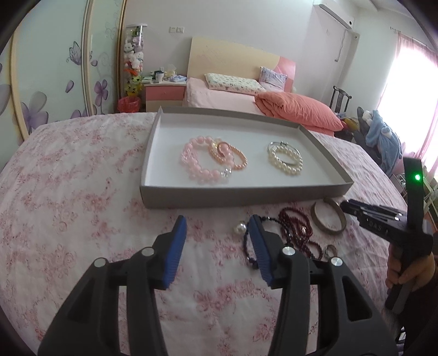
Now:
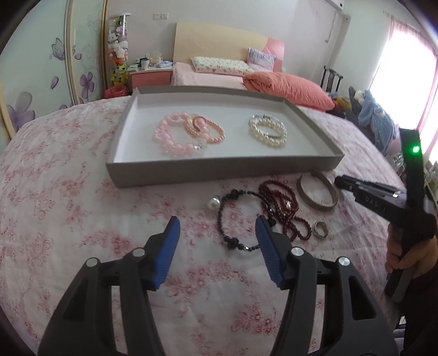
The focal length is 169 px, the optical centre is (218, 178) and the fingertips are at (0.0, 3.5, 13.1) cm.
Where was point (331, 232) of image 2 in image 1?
[339, 254]
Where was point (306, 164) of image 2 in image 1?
[319, 192]
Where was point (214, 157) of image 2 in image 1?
[240, 187]
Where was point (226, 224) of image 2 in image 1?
[251, 247]
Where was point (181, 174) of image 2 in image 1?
[212, 200]
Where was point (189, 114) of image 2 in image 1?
[213, 139]
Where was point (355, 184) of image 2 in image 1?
[360, 209]
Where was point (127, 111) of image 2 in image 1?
[153, 130]
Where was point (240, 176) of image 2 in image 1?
[262, 202]
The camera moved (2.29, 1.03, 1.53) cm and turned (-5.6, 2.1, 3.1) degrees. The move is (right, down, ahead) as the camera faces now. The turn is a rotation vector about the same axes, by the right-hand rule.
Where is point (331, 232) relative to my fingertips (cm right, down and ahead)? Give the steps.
Match in image 1: (339, 254)
Lens distortion: too large to triangulate
Estimated depth ≈ 16.0 cm
Right of the camera ≈ 13.5 cm
Down from the camera ≈ 6.4 cm
From the fingertips = (right, down, depth) - fingertips = (13.5, 6.4, 16.0) - (0.0, 3.5, 13.1) = (13.5, 2.9, 2.9) cm
Between the fingers? no
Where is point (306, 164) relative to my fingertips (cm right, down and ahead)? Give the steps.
Match in image 1: (319, 192)
Lens distortion: too large to triangulate
Estimated depth ≈ 20.3 cm
Right of the camera ≈ 11.7 cm
Down from the camera ≈ -1.8 cm
From the fingertips = (right, down, depth) - fingertips = (11.7, -1.8, 20.3) - (0.0, 3.5, 13.1) = (11.7, -5.3, 7.2) cm
Between the fingers? no
